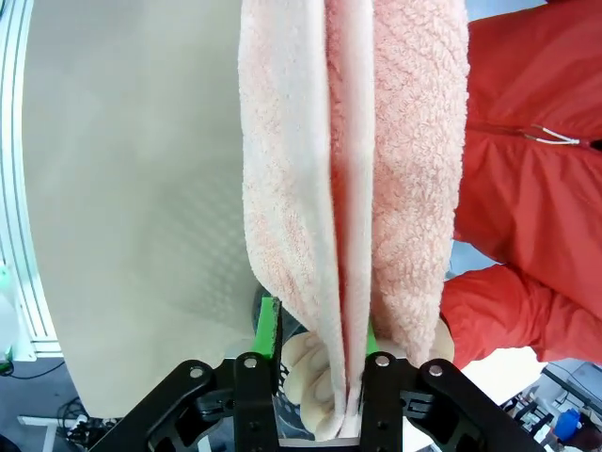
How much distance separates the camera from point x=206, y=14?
around 42.6 centimeters
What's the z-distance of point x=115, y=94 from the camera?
around 41.7 centimeters
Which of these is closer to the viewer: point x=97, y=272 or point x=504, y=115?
point x=504, y=115
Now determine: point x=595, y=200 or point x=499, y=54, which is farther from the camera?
point x=499, y=54
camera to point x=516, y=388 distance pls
around 127.8 centimeters
